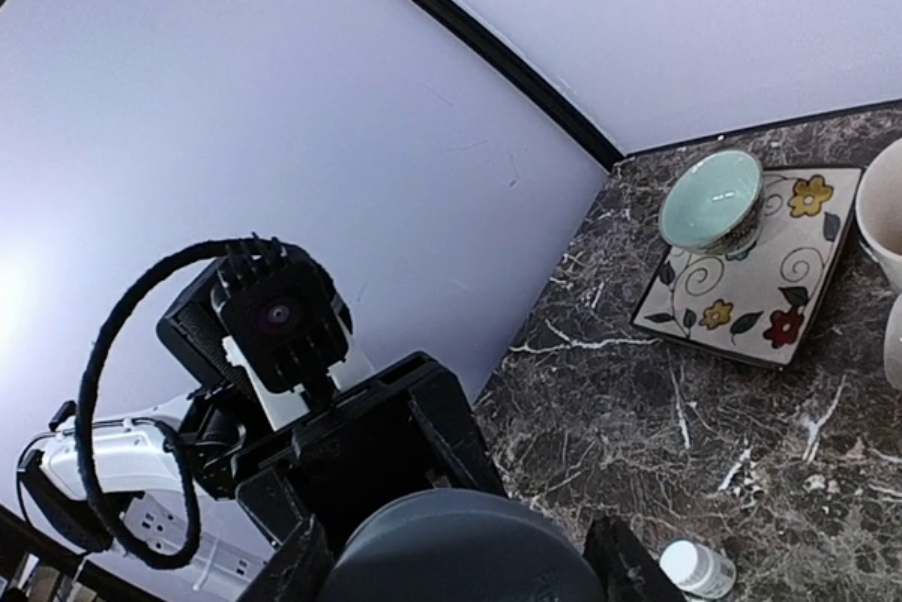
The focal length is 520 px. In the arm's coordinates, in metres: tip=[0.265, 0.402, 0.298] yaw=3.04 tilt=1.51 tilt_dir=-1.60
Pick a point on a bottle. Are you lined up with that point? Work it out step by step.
Bottle: at (697, 568)
Where the gripper would land if lowered vertically: below the image
Gap right in the image ~ -0.048 m
Gap up in the image ~ 0.081 m
Image right, in the arm's axes = (cos(yaw), sin(yaw)) = (cos(3.04), sin(3.04)) = (-0.995, 0.101)
Image up, in the arm's axes = (-sin(yaw), cos(yaw)) = (-0.101, -0.995)
Move = gap right * image right + gap up * image up = -0.048 * (-0.995, 0.101) + 0.081 * (-0.101, -0.995) = (0.040, -0.085) m
Target = tip + move = (0.265, 0.402) + (0.040, -0.085) = (0.305, 0.317) m
Distance to move = sqrt(0.040**2 + (-0.085)**2) = 0.094 m
Lined up (within 0.02 m)? 0.094 >= 0.02, so no
